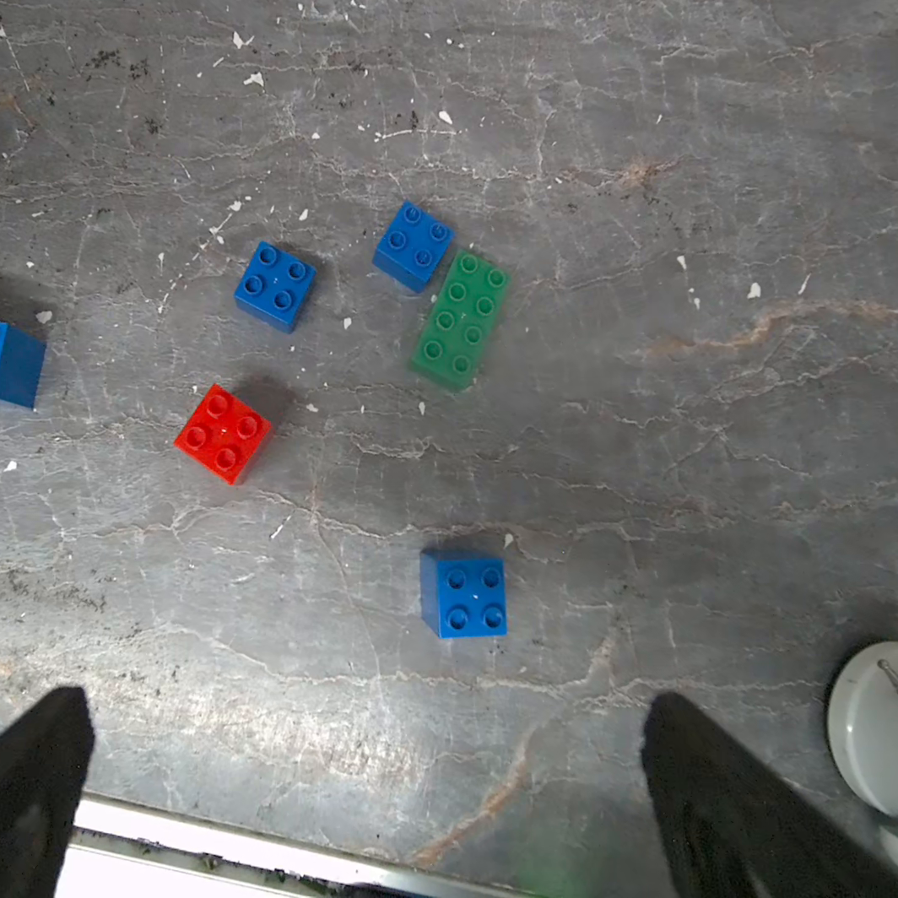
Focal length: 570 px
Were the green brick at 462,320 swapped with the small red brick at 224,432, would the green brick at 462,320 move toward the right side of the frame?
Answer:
no
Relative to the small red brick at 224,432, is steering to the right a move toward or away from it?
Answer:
away from
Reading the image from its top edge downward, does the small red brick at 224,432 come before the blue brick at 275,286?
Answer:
no
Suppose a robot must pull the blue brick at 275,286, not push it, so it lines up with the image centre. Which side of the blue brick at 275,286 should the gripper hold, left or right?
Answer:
right
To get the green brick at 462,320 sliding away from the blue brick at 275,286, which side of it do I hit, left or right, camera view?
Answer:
left
